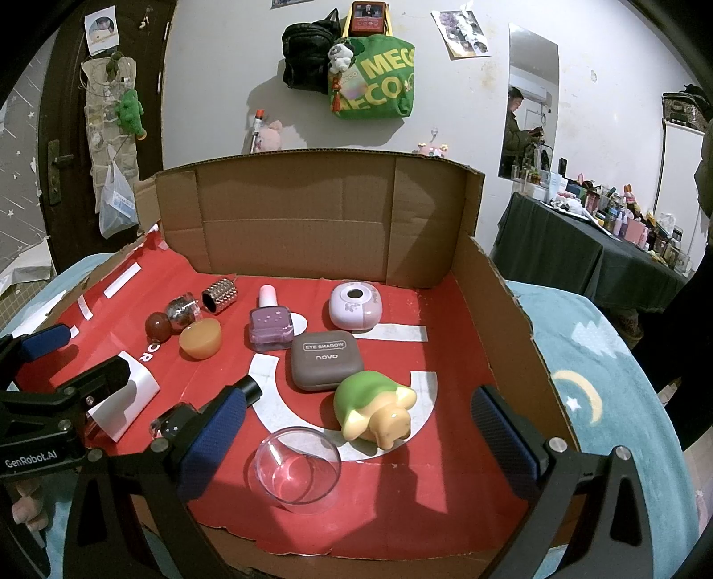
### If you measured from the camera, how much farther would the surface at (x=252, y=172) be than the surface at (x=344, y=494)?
Roughly 11.2cm.

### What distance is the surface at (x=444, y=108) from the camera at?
The camera is 90.2cm from the surface at (x=444, y=108).

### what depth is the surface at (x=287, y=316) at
Approximately 21.1cm.

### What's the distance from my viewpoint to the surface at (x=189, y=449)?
Roughly 6.1cm.

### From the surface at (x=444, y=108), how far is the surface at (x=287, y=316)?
Just about 119.3cm.

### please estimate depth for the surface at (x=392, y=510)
Its depth is about 11.3cm.

